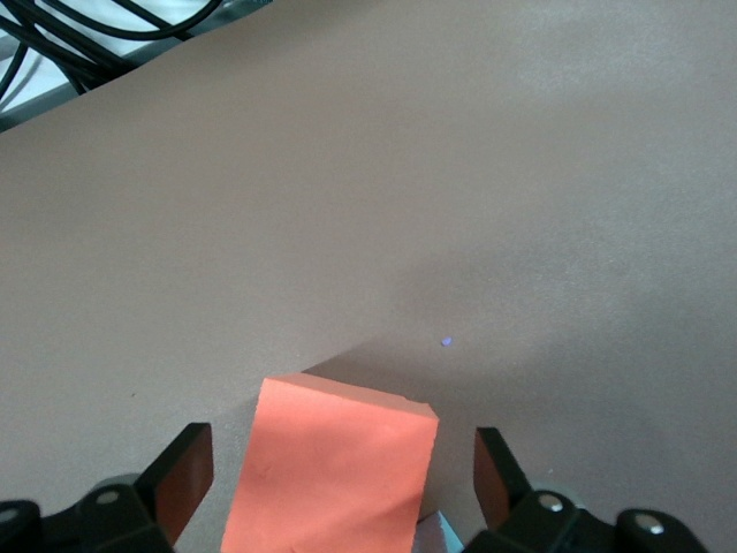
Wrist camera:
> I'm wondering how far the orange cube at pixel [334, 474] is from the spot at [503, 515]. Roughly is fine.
Looks like 2 in.
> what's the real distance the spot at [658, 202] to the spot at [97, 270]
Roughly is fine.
Roughly 11 in in a straight line.
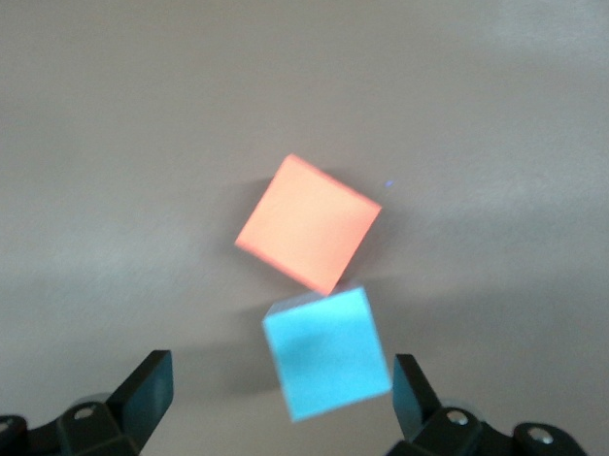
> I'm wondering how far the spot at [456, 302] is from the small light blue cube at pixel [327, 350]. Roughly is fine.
Looks like 4 in.
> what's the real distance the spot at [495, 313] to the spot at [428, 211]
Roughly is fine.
Roughly 4 in in a straight line.
